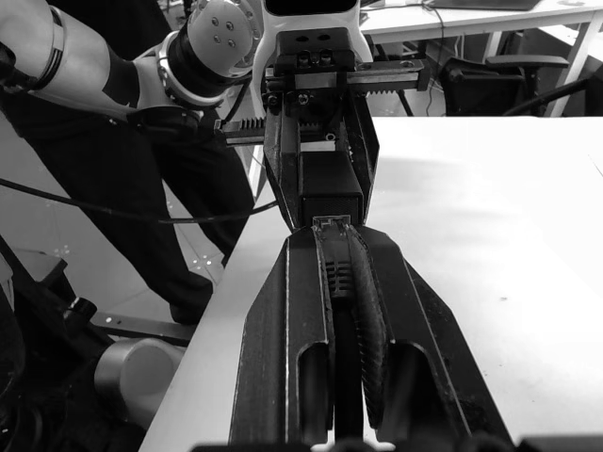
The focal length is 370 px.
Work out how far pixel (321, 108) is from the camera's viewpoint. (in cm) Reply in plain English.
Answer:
Around 16.3 cm.
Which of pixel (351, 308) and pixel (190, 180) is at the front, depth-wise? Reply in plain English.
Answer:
pixel (351, 308)
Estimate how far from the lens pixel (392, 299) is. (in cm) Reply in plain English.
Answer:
Maybe 6.5 cm.
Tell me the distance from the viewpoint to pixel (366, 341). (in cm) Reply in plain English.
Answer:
It's 6.8 cm away.
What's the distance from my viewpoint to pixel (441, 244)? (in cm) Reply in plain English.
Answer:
34.2 cm.
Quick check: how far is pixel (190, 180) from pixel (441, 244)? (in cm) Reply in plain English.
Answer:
About 65.1 cm.
